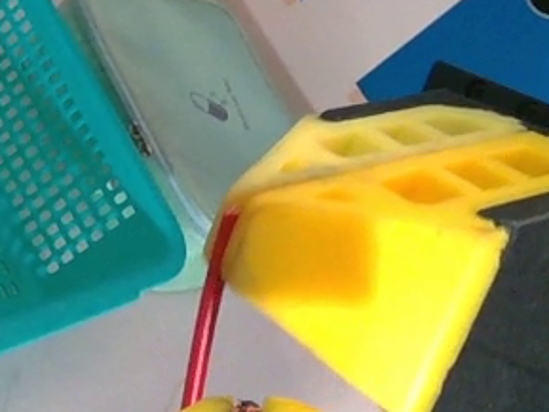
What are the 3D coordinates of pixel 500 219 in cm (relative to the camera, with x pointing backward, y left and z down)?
(-10.5, -3.1, 0.2)

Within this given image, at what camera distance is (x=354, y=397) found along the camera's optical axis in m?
0.698

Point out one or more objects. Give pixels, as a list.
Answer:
- red wire (200,327)

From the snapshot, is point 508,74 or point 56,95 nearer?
point 56,95

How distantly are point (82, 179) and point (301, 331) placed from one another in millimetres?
391

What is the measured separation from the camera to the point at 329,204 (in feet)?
0.352

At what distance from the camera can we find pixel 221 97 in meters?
0.640

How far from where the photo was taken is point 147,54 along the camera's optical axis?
58.4 cm

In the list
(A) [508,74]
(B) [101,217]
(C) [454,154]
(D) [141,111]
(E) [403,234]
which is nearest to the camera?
(E) [403,234]

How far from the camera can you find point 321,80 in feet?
2.631

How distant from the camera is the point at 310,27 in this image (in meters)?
0.801

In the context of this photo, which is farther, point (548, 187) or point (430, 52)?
point (430, 52)

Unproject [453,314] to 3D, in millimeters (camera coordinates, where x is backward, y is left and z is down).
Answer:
(-104, -24, 15)

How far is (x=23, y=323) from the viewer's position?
1.128ft

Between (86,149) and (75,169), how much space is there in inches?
0.63

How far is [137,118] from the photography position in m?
0.529

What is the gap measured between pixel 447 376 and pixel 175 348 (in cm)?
47.0
